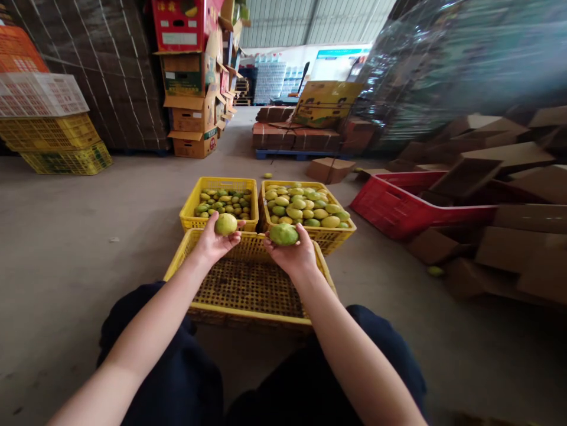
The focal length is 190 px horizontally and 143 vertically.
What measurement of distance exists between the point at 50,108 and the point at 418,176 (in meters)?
2.562

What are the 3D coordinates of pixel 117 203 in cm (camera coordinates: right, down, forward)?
(-113.3, -8.8, 101.6)

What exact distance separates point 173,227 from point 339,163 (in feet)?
4.913

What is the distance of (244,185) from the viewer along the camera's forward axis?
45.17 inches

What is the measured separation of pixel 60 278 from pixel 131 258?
0.296 m

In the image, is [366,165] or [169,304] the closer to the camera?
[169,304]

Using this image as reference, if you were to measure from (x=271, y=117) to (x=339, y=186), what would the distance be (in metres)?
1.458

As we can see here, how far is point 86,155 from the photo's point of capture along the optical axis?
3.722 feet

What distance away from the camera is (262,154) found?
194.4 centimetres

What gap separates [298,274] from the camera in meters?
0.361

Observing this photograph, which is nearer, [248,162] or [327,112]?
[248,162]

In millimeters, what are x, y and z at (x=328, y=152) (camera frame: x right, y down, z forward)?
(431, -853, 2247)

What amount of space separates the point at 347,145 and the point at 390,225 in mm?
1350

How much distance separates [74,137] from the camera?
996 mm

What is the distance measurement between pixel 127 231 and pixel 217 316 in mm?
798

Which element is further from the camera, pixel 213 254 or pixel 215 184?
pixel 215 184

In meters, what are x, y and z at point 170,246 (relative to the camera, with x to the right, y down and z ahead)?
(-0.575, 0.241, 0.864)

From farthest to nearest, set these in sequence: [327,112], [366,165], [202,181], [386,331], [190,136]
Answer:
[366,165]
[327,112]
[190,136]
[202,181]
[386,331]

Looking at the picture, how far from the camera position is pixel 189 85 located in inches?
52.62

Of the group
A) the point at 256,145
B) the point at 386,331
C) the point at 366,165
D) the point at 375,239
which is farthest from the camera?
the point at 366,165

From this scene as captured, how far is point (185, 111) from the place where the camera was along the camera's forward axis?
149.8 centimetres

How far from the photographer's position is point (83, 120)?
1.063 metres

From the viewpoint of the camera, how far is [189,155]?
1890mm
